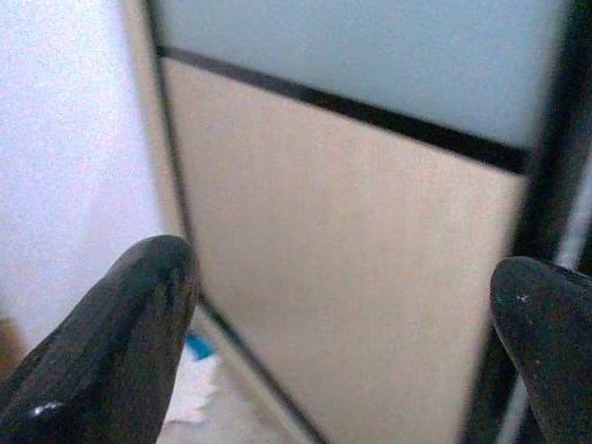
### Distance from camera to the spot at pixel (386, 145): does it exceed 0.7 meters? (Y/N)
N

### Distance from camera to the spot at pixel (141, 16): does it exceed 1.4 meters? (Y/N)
N

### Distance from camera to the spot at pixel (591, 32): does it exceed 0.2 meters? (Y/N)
Y

